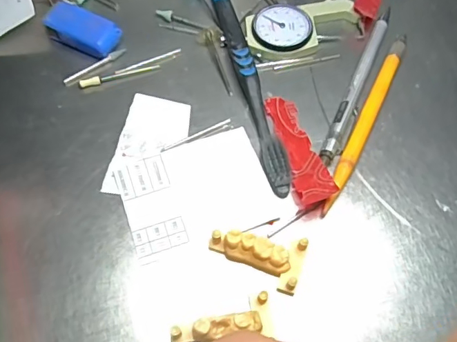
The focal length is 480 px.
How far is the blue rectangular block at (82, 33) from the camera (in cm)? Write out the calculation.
Edges: (46, 13), (117, 46)
Actual size across the line of sight: about 4.8 cm
Size in the image = sqrt((117 - 46)^2 + (46 - 13)^2) = 78 px
Depth = focal length * actual size / size in the image = 480 * 4.8 / 78 = 29.5 cm
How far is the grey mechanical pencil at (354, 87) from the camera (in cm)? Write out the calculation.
Edges: (390, 13), (324, 164)
Actual size across the line of sight: about 9.8 cm
Size in the image = sqrt((390 - 324)^2 + (164 - 13)^2) = 165 px
Depth = focal length * actual size / size in the image = 480 * 9.8 / 165 = 28.5 cm
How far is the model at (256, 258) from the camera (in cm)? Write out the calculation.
Edges: (208, 240), (302, 267)
Actual size across the line of sight: about 4.7 cm
Size in the image = sqrt((302 - 208)^2 + (267 - 240)^2) = 98 px
Depth = focal length * actual size / size in the image = 480 * 4.7 / 98 = 23.0 cm
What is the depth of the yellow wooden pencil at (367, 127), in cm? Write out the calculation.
Edges: (403, 36), (323, 216)
Actual size across the line of sight: about 11.2 cm
Size in the image = sqrt((403 - 323)^2 + (216 - 36)^2) = 197 px
Depth = focal length * actual size / size in the image = 480 * 11.2 / 197 = 27.3 cm
